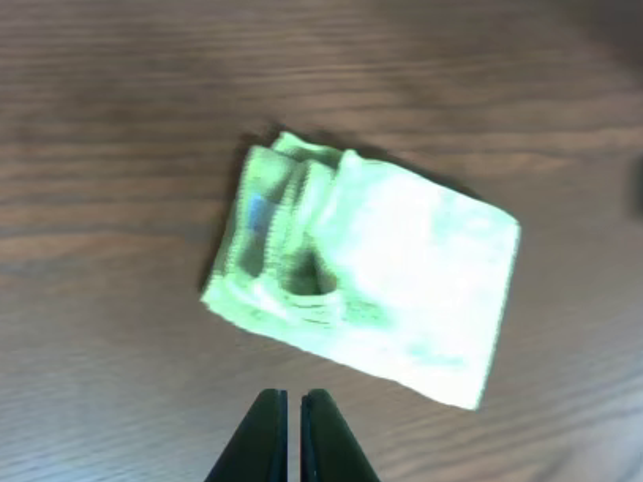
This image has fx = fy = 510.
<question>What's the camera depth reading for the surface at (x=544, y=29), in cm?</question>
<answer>Roughly 39.2 centimetres from the viewpoint.</answer>
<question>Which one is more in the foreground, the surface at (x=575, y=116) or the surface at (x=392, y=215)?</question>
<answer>The surface at (x=392, y=215), I think.</answer>
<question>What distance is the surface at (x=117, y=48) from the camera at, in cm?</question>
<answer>Somewhere near 27.9 centimetres.</answer>
